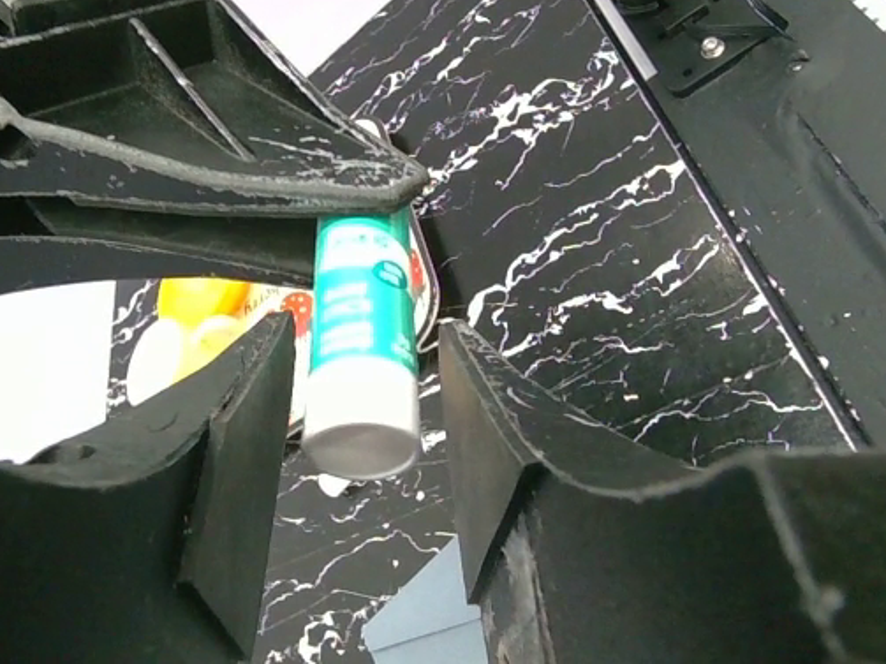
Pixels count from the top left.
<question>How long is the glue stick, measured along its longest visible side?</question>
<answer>4.9 centimetres.</answer>
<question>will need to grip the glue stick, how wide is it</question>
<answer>1.8 centimetres.</answer>
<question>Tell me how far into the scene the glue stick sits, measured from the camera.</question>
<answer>11.5 centimetres.</answer>
